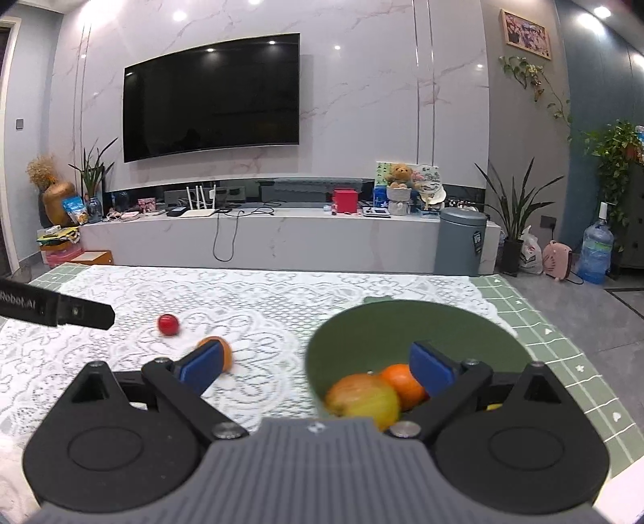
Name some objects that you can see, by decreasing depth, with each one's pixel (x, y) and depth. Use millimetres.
white router: [206, 212]; 1696 mm
potted plant: [91, 171]; 1676 mm
teddy bear: [399, 175]; 1660 mm
red box: [346, 200]; 1659 mm
potted plant: [514, 212]; 1557 mm
black flat-screen television: [242, 92]; 1489 mm
gray trash can: [461, 232]; 1320 mm
small red fruit: [168, 325]; 371 mm
orange fruit: [228, 364]; 317 mm
green bowl: [374, 337]; 307 mm
orange fruit: [410, 392]; 243 mm
orange fruit: [359, 395]; 216 mm

